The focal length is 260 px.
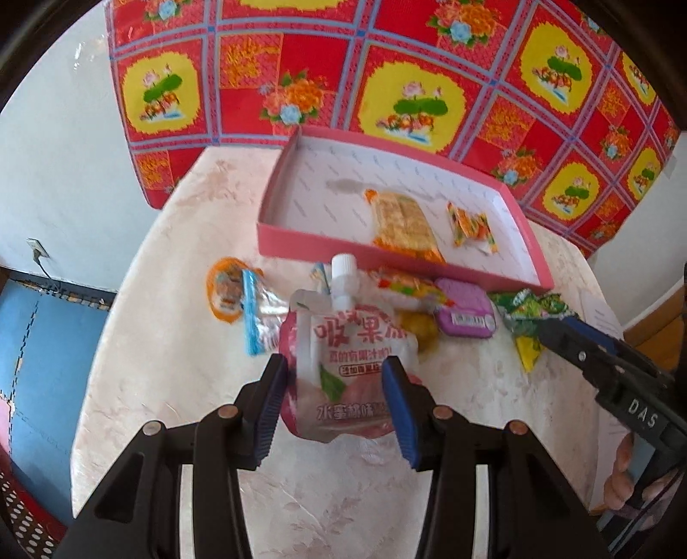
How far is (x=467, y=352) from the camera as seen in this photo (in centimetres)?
17.8

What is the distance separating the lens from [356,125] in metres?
0.251

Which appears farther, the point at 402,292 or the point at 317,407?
the point at 402,292

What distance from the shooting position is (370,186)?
25.5 cm

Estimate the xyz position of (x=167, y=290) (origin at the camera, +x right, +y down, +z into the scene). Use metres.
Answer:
(-0.115, -0.001, 0.158)

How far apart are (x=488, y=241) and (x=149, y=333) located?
0.982ft

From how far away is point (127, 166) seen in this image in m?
0.274

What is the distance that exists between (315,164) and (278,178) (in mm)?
65

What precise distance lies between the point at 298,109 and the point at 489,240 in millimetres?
243

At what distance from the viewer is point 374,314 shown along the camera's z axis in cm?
12.0

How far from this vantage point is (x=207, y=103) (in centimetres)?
21.5

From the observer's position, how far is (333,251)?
17.7cm

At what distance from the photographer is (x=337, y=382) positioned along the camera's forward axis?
0.347ft

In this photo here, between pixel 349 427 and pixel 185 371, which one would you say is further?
pixel 185 371

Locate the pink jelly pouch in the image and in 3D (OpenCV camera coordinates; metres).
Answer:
(348, 366), at (0.006, 0.031, 0.109)

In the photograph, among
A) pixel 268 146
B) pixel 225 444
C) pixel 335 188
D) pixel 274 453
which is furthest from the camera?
pixel 268 146

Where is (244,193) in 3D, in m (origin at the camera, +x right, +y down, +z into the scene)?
(-0.081, -0.092, 0.222)

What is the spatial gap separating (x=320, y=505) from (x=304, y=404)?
0.073 metres
